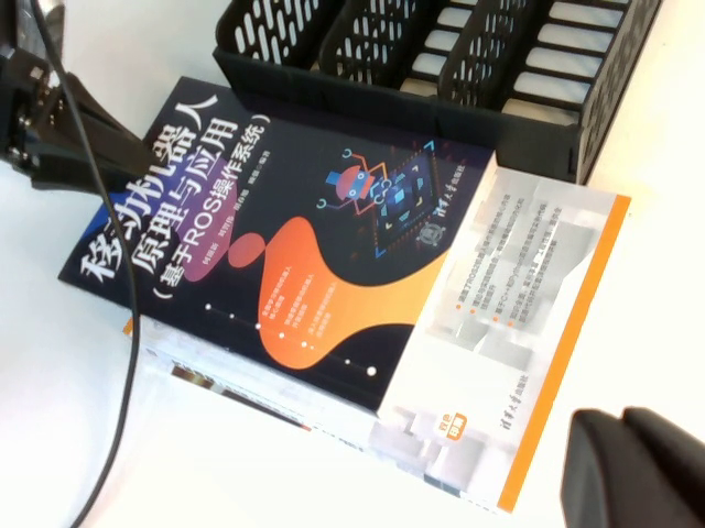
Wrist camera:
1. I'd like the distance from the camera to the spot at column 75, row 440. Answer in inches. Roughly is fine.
18
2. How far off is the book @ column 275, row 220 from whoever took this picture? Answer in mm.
422
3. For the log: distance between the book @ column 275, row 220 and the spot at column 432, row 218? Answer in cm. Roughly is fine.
10
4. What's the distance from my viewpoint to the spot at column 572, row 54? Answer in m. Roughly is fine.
0.50
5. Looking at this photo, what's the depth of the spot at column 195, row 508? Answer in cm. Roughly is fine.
42
